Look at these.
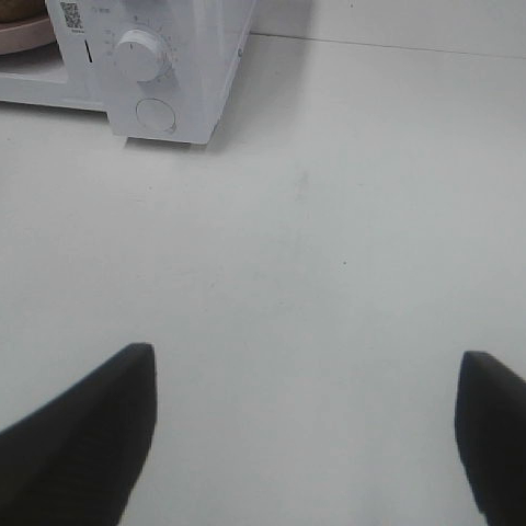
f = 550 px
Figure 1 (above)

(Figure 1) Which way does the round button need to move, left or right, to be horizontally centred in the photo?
Right.

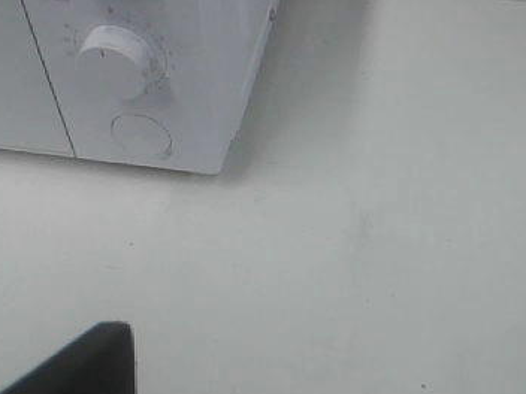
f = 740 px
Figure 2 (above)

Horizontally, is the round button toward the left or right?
Left.

